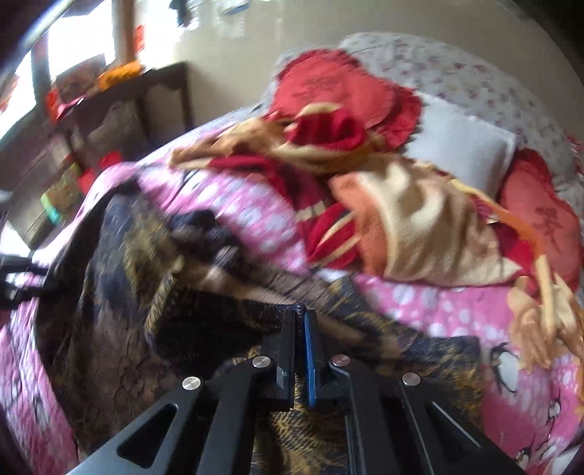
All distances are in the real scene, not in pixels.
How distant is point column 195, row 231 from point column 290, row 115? The real-world distance between point column 290, row 115 and point column 195, row 231 is approximately 236 mm.
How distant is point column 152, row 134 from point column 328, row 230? The real-world distance between point column 328, row 230 and point column 152, row 134 is approximately 2354 mm.
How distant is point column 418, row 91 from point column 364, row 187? The real-world distance between point column 364, row 187 and point column 418, row 91 is approximately 535 mm.
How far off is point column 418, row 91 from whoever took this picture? In camera coordinates, point column 418, row 91 has a depth of 409 mm.
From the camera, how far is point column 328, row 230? Along the camera's viewing axis, point column 328, row 230 is 178 mm out.
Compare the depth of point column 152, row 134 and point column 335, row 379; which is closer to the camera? Between point column 335, row 379 and point column 152, row 134, the nearer to the camera turns out to be point column 335, row 379.
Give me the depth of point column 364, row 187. In this image, the depth of point column 364, row 187 is roughly 173 mm.
